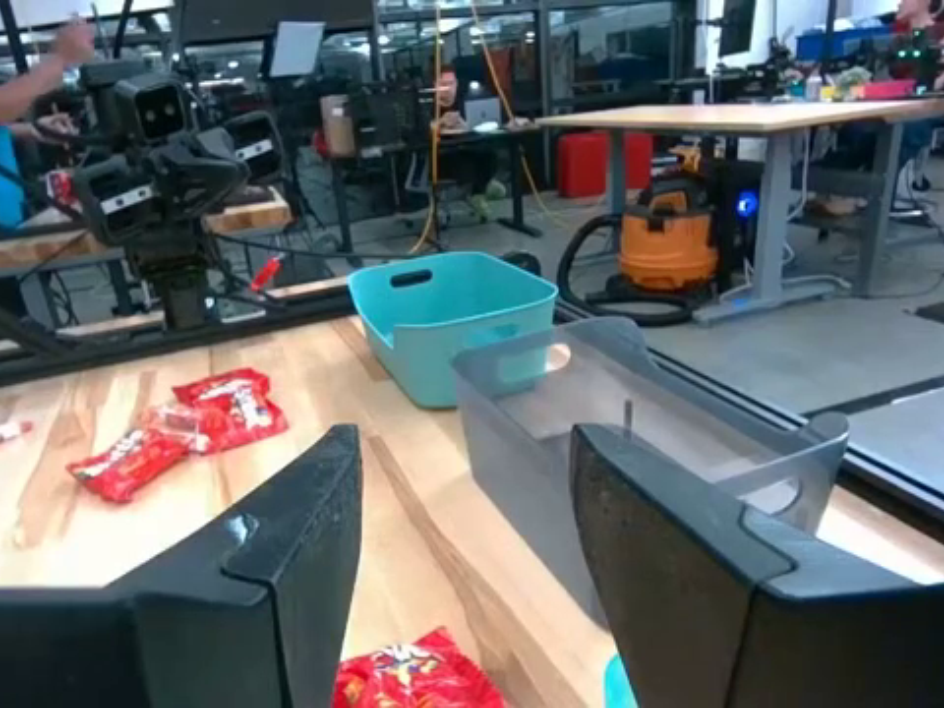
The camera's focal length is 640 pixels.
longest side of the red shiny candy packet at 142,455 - 2.6 inches
